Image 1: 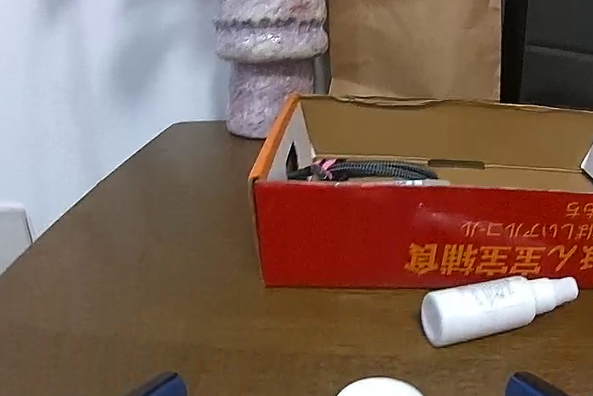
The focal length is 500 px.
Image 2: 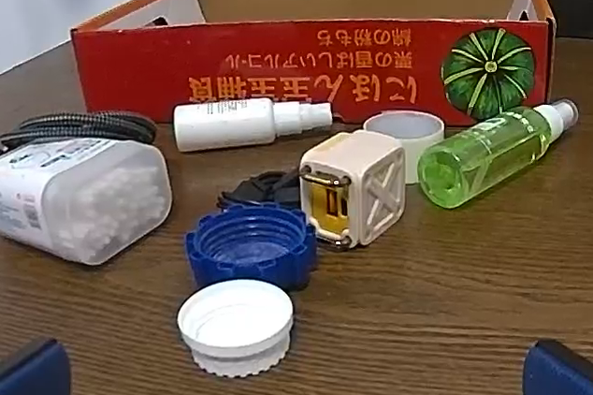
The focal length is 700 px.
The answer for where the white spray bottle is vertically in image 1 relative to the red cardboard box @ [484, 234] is down.
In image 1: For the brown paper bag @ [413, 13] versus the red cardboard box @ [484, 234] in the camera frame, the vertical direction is up.
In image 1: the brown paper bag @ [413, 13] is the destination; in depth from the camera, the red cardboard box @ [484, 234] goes farther
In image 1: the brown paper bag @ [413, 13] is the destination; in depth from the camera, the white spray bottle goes farther
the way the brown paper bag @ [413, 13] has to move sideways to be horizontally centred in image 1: left.
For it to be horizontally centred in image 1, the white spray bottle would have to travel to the left.
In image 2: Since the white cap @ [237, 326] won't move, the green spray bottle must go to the left in the image to meet it.
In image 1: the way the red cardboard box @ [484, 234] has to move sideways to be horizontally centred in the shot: left.
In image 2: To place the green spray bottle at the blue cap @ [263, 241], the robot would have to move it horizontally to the left in the image.
